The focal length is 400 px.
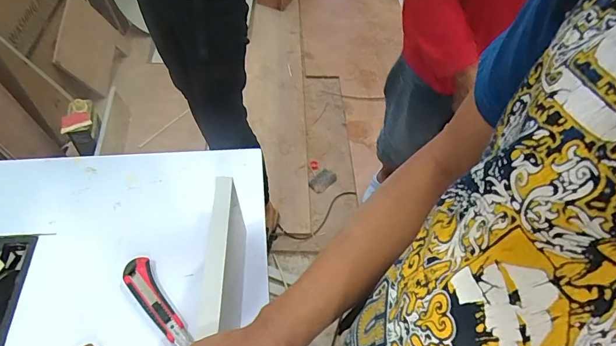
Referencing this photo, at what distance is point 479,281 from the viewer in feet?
0.801

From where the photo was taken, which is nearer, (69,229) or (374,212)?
(374,212)

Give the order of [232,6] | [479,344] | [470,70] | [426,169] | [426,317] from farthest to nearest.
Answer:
[232,6] > [470,70] > [426,169] > [426,317] > [479,344]

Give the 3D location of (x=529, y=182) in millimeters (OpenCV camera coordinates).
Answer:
(110, 5, 216)

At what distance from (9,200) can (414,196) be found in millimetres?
665

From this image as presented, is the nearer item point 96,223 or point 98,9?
point 96,223

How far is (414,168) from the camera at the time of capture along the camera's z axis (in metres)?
0.402

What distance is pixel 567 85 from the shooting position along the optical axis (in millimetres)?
204

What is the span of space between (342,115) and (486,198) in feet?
5.787

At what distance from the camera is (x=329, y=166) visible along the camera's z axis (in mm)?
1800

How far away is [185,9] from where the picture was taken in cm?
83.2

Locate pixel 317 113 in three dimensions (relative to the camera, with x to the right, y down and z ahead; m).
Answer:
(0.040, -0.292, 1.982)

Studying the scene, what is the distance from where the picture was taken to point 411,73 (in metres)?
0.998

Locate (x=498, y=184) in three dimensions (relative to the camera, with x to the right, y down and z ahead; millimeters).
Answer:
(107, 6, 242)

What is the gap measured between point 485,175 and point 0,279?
66.3cm

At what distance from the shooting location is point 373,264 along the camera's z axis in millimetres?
387

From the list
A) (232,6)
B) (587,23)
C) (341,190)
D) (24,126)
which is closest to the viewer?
(587,23)

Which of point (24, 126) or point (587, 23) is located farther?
point (24, 126)

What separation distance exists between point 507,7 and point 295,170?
45.52 inches

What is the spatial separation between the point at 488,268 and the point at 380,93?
6.284ft

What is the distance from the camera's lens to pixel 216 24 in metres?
0.905

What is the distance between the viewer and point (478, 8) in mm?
724

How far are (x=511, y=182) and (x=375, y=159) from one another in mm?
1582
